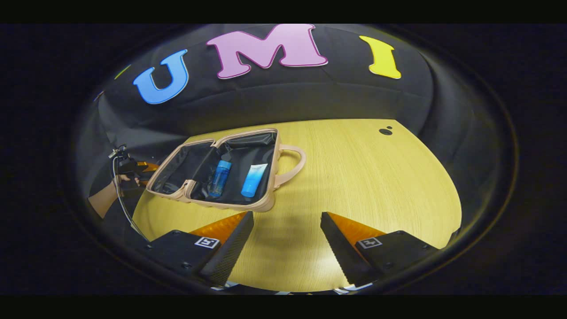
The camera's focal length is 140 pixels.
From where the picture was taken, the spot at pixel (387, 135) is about 0.39m away.
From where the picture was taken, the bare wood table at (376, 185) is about 0.26m away.
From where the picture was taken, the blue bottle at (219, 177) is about 0.36m away.
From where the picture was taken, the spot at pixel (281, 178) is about 0.29m away.
